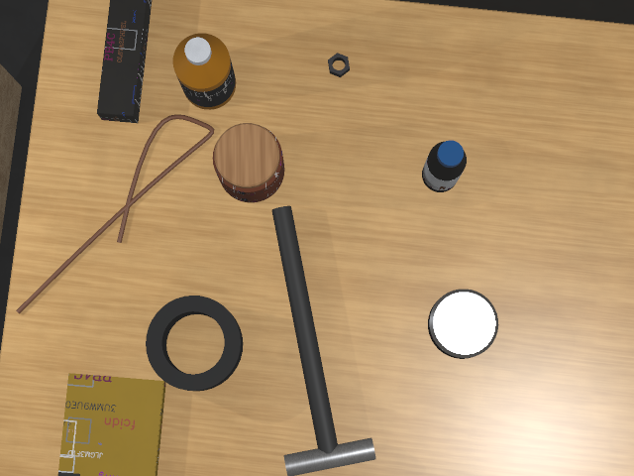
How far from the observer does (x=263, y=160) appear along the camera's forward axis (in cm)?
156.3

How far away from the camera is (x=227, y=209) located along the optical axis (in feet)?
5.46

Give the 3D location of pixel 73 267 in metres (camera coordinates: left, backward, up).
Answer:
(0.307, -1.655, -0.037)

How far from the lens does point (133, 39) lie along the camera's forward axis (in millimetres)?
1652

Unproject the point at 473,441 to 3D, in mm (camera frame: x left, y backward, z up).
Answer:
(-193, -1625, -252)

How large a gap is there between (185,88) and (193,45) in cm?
8.7

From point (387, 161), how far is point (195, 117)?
9.92 inches

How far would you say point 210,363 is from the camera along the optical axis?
1.64m

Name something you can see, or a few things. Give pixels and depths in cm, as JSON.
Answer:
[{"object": "jar", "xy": [249, 163], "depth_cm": 156.3}, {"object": "hammer", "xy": [311, 365], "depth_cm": 161.3}]

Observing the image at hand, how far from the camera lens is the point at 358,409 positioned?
5.351 ft

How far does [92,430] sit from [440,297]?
46.1cm

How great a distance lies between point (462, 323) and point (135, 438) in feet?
1.39

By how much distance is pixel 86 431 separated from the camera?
1.61m

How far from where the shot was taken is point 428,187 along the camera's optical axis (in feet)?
5.46

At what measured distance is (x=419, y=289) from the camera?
1.65 m
